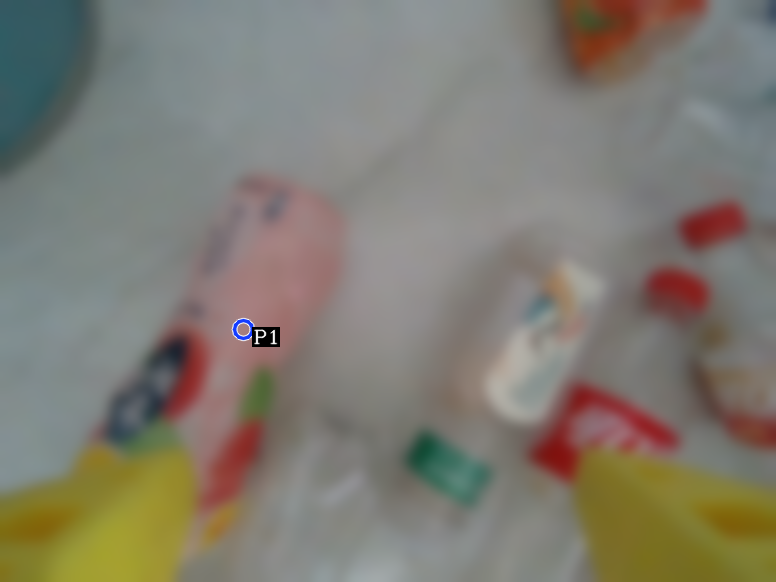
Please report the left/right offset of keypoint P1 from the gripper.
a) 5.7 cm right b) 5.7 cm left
b) 5.7 cm left
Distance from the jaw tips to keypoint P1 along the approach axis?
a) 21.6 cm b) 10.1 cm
b) 10.1 cm
